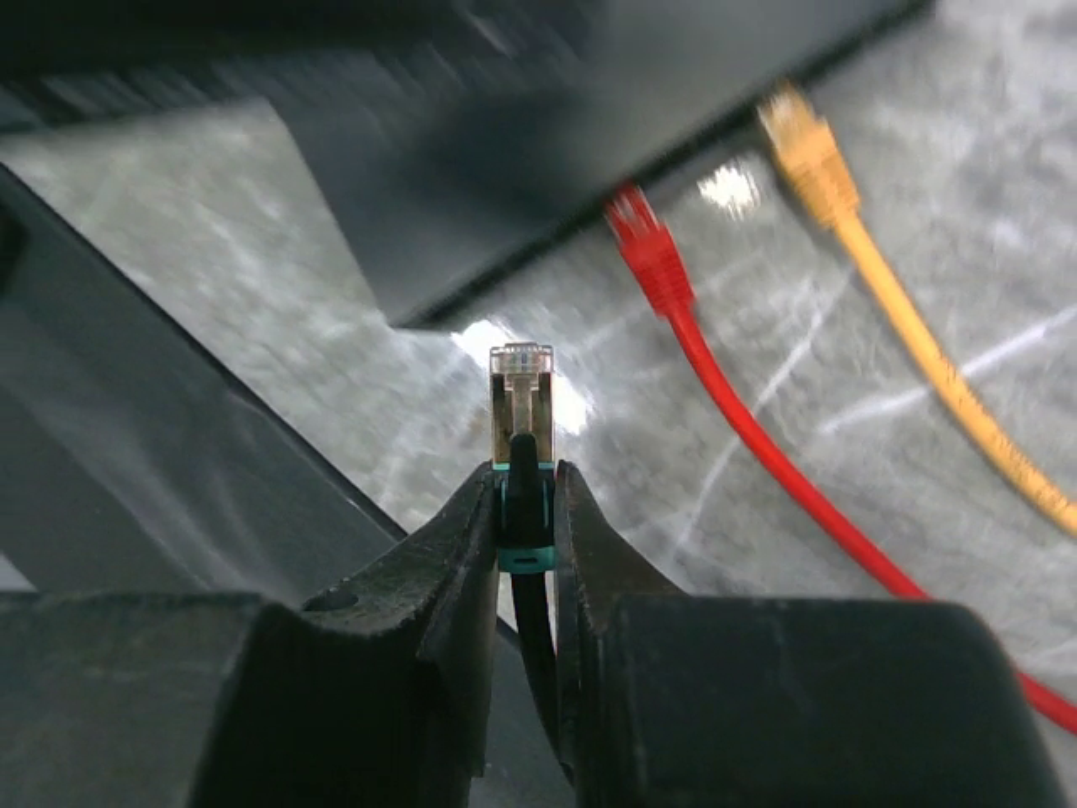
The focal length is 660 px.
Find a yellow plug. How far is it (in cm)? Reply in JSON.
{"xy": [810, 160], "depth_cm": 15.6}
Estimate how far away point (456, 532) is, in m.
0.102
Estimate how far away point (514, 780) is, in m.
0.202
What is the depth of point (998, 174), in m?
0.160
